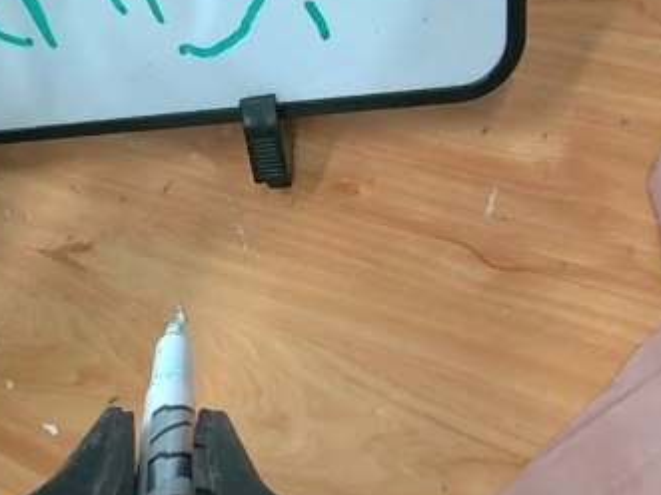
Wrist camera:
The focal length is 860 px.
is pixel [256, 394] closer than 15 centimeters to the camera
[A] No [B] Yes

A

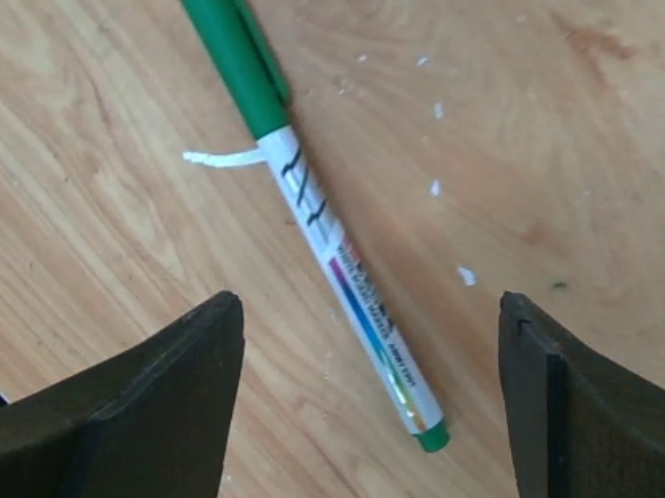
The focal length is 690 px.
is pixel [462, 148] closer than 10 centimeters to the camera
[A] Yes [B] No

B

